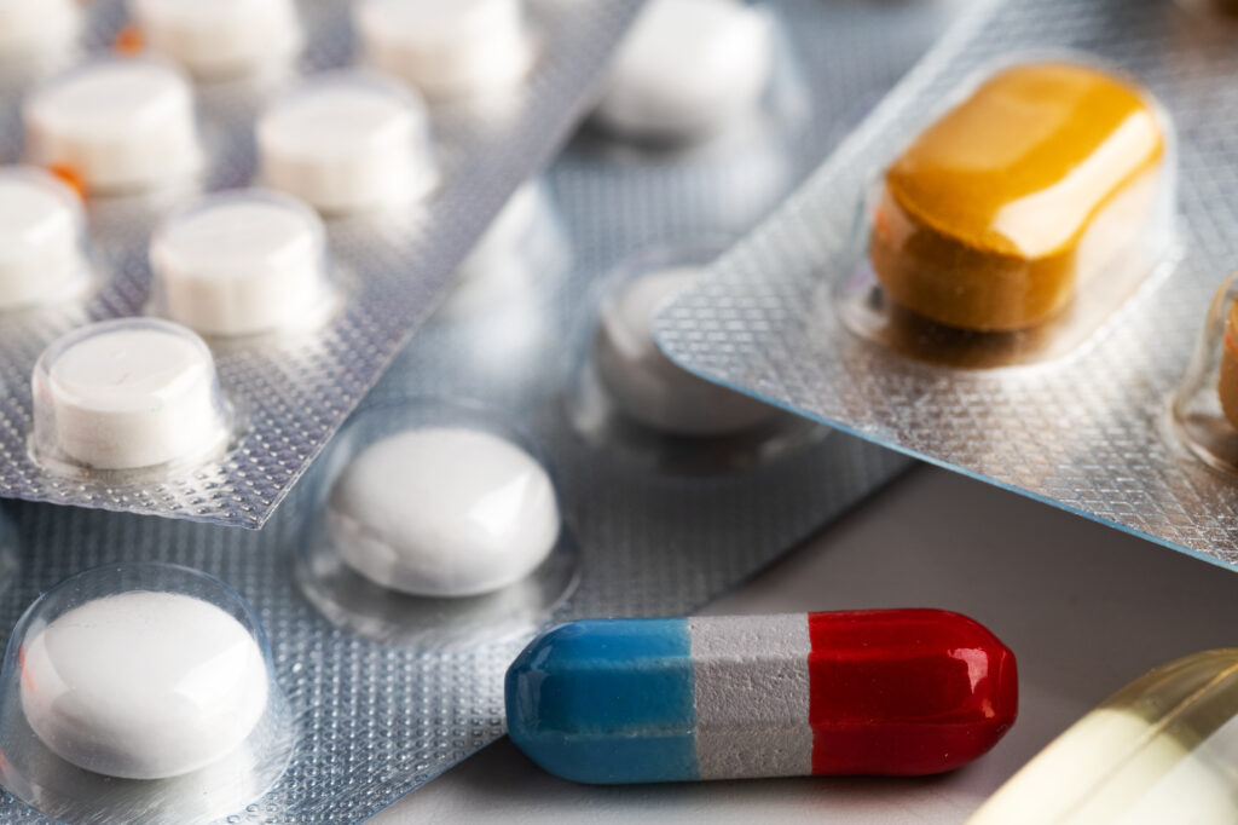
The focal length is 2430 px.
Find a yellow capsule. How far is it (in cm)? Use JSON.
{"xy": [1018, 196], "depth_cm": 10.1}
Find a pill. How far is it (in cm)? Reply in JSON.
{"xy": [763, 694], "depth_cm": 8.9}
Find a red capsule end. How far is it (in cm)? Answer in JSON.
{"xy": [906, 691], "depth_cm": 8.9}
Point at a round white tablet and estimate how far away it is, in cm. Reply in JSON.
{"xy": [143, 685], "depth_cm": 8.8}
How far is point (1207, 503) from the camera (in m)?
0.10
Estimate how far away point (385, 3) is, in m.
0.12
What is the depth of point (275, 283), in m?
0.10
